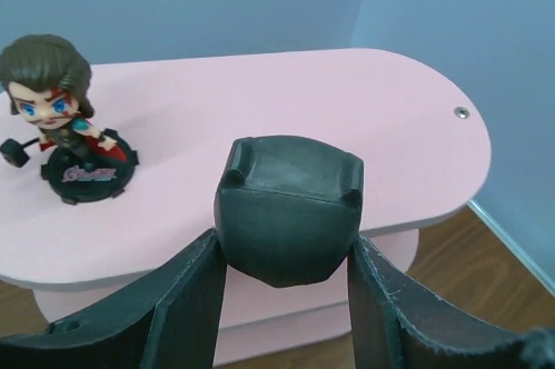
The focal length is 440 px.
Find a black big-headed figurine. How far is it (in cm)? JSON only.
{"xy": [46, 70], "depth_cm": 21.0}
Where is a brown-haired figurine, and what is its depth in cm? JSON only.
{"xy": [53, 115], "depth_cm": 22.3}
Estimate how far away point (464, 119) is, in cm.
36.6
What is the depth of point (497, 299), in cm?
67.0
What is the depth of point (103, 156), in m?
0.276
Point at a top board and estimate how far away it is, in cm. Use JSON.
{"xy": [304, 109], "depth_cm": 34.5}
